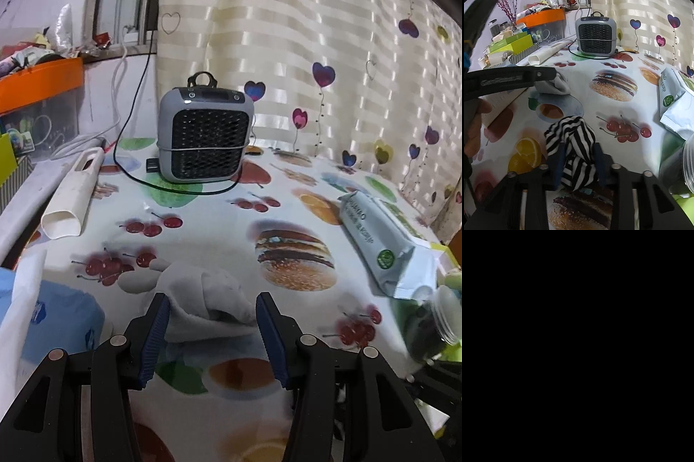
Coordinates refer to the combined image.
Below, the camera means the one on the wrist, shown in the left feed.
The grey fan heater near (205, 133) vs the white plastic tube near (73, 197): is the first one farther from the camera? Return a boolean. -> True
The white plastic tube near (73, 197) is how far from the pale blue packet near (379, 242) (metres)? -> About 0.348 m.
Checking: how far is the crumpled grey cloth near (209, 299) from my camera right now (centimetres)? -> About 12.6 cm from the camera.
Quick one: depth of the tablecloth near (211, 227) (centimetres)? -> It's about 23.8 cm away.
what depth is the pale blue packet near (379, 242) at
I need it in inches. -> Roughly 8.6 in from the viewpoint.
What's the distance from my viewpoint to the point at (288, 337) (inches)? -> Close to 3.1 in.
